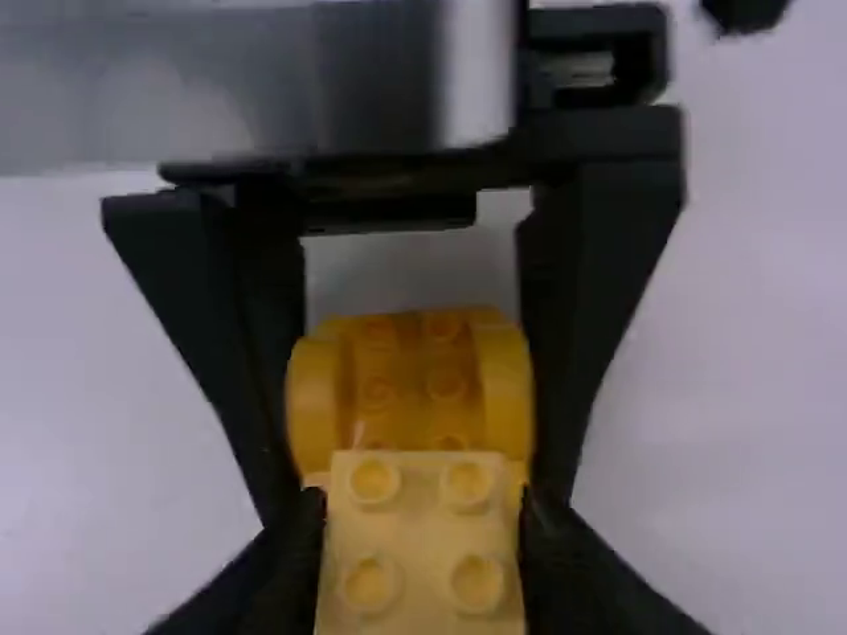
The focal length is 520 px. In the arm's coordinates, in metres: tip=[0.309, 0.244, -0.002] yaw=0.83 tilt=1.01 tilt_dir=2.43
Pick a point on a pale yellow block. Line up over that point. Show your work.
Pale yellow block: at (420, 529)
Spot straight below the gripper: (428, 513)
Offset right in the image: about -0.001 m
Offset up in the image: about -0.004 m
Image right, in the arm's axes = (cos(yaw), sin(yaw)) = (cos(0.83), sin(0.83)) = (0.675, 0.738)
Image up, in the arm's axes = (-sin(yaw), cos(yaw)) = (-0.738, 0.675)
Move = offset right * image right + offset up * image up = -0.001 * (0.675, 0.738) + (-0.004) * (-0.738, 0.675) = (0.002, -0.003) m
Target = tip + move = (0.309, 0.244) + (0.002, -0.003) = (0.311, 0.241) m
Distance to move = sqrt(0.002^2 + (-0.003)^2) = 0.004 m
Lined up already (within 0.02 m)? 0.004 < 0.02, so yes
